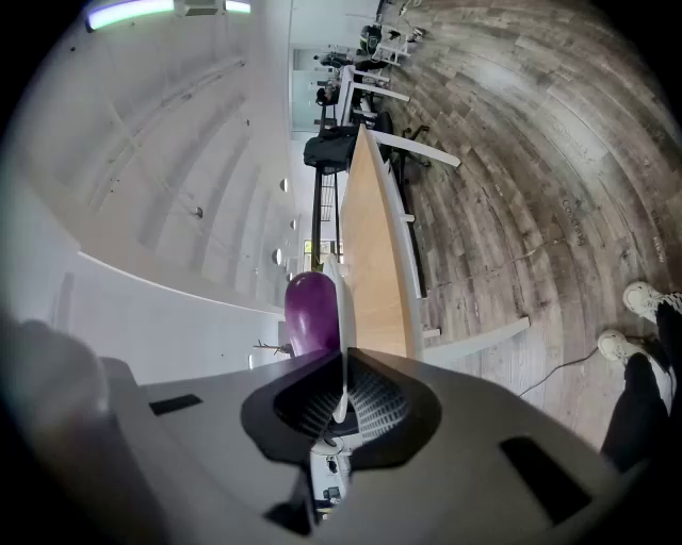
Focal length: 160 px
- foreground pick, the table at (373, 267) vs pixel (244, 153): table at (373, 267)
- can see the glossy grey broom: False
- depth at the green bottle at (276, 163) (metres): Not in the image
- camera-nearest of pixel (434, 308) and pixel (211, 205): pixel (434, 308)
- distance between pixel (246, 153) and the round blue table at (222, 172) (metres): Not found
